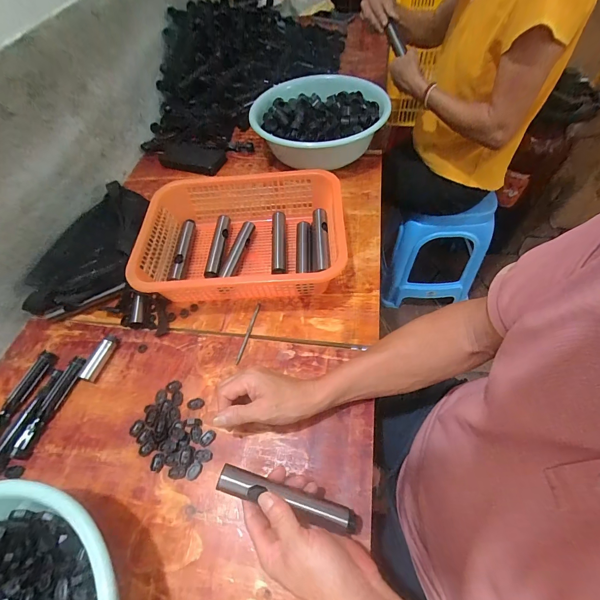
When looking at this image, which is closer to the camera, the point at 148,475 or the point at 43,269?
the point at 148,475

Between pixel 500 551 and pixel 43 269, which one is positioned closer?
pixel 500 551

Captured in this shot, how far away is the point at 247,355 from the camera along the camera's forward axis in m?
0.491

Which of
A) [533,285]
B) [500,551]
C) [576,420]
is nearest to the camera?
[576,420]

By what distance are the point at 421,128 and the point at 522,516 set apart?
814 millimetres

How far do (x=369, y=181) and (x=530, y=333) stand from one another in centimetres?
48.2

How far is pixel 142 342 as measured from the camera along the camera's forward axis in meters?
0.513

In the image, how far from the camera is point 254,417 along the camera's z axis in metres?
0.371

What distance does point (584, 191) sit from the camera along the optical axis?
3.774 feet

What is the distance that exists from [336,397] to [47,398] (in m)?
0.413

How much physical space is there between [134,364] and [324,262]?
0.350 meters

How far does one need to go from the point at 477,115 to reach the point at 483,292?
65.6 cm

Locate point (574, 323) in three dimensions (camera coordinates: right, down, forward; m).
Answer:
(0.207, 0.018, 0.240)

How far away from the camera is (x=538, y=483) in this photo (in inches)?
8.79

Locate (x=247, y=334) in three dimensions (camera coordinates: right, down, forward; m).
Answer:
(-0.084, 0.056, 0.509)

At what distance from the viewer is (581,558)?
0.611 ft

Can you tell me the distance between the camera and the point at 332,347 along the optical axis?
49.0 cm

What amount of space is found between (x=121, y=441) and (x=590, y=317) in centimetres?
52.5

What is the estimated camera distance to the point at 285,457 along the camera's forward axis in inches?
15.90

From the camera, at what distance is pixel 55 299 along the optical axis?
514 mm

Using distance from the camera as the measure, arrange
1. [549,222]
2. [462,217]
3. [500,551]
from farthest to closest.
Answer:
1. [549,222]
2. [462,217]
3. [500,551]

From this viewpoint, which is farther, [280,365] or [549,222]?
[549,222]

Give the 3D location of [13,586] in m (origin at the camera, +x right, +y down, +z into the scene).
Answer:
(-0.296, 0.296, 0.328)
